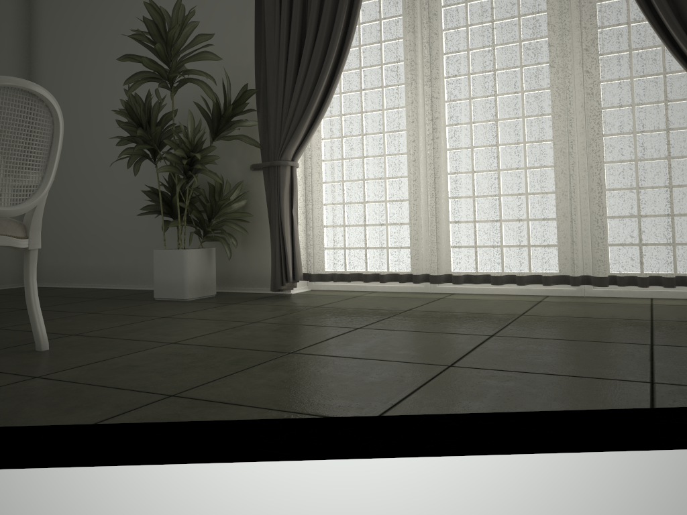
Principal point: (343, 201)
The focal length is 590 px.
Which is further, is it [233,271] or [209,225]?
[233,271]

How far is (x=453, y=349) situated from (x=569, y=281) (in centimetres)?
157

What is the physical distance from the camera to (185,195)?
4427 mm

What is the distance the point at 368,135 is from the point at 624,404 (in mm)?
2786

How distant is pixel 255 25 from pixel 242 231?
151 cm

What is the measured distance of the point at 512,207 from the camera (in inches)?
143

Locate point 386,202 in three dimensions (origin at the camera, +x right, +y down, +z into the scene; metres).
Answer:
(0.29, 0.00, 3.98)

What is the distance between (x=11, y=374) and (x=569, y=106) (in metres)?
3.04

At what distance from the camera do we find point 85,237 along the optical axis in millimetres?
5414

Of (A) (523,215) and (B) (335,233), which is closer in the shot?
(A) (523,215)

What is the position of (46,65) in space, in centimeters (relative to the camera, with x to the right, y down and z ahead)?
(-288, -132, 574)

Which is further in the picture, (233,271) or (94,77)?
(94,77)

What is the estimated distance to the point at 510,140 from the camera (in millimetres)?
3654

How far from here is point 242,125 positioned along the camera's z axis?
4351mm

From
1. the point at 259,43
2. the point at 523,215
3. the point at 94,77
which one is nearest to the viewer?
the point at 523,215

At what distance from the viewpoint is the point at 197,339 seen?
8.37 ft

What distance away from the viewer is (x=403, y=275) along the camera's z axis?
3.90m

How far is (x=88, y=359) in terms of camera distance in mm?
2195

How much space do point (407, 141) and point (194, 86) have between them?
1.97m

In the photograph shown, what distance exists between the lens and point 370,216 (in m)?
4.03

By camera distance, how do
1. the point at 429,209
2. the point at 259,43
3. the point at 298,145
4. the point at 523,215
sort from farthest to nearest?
the point at 259,43 > the point at 298,145 > the point at 429,209 > the point at 523,215

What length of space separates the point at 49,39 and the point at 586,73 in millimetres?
4912

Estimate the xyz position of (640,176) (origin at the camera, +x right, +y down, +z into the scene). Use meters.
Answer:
(1.62, -0.14, 3.24)
